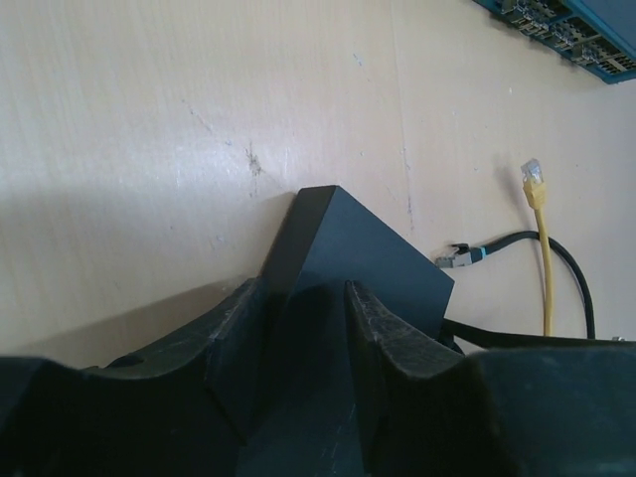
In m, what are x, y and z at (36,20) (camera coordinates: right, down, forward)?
(-0.084, -0.066, 0.114)

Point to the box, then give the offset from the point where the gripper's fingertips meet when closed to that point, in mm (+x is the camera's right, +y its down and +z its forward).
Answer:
[357, 249], offset (21, -14, 11)

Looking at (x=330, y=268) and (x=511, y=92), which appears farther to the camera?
(x=511, y=92)

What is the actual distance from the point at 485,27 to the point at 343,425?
0.915ft

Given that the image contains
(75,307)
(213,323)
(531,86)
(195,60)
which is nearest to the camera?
(213,323)

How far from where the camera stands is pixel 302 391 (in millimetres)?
149

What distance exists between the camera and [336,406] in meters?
0.16

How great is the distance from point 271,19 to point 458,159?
0.15 m

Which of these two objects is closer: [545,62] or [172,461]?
[172,461]

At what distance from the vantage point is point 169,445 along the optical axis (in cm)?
6.3

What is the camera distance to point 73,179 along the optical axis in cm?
12.1

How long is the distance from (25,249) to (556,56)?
42.6 cm

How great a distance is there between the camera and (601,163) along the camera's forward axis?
0.45 m

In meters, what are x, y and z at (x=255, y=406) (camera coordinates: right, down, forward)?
(-0.023, 0.058, 0.137)

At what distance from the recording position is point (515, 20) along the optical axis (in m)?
0.28

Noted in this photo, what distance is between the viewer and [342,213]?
0.15m

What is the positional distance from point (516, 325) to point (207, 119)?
0.952 feet

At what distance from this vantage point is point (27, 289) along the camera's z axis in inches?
4.49
